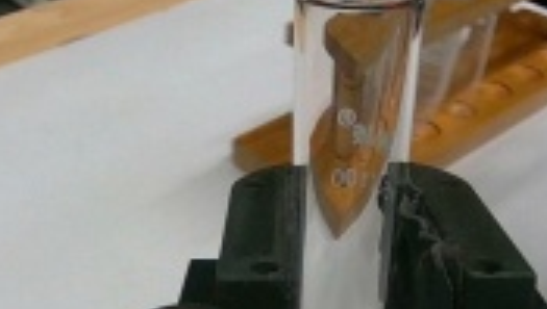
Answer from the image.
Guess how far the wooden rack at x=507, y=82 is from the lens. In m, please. It's about 0.366 m away.
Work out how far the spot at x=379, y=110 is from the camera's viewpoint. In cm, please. Estimated at 7.0 cm.
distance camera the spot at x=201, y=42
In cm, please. 42.2 cm or so.
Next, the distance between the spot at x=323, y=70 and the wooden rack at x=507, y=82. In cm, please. About 32.3 cm apart.
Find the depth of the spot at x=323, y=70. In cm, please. 6.8 cm.
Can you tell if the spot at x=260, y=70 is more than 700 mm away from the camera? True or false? False
